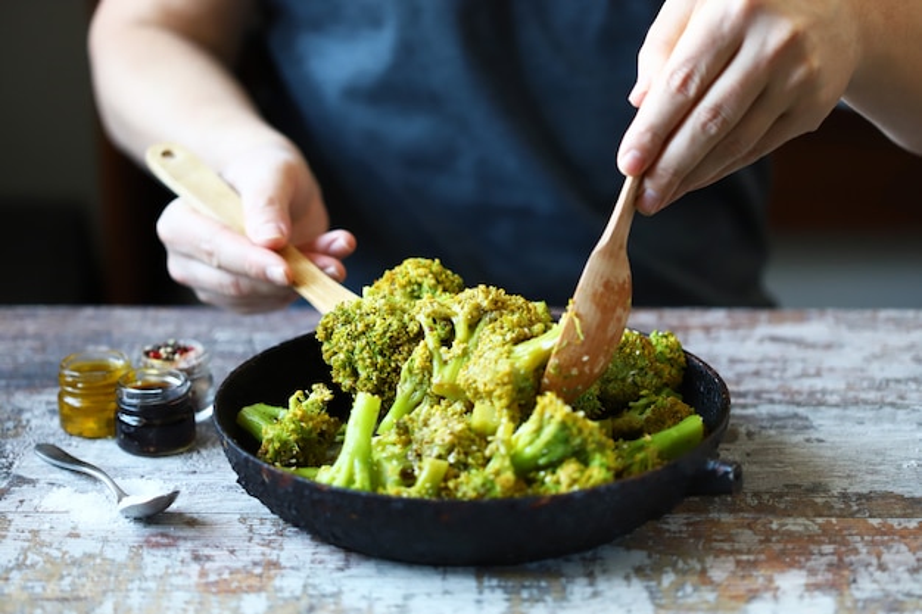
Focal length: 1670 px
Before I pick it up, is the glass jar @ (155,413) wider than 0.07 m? Nope
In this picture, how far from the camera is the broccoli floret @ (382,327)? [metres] 0.878
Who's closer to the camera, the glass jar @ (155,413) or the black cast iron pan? black cast iron pan
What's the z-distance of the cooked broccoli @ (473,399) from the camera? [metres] 0.819
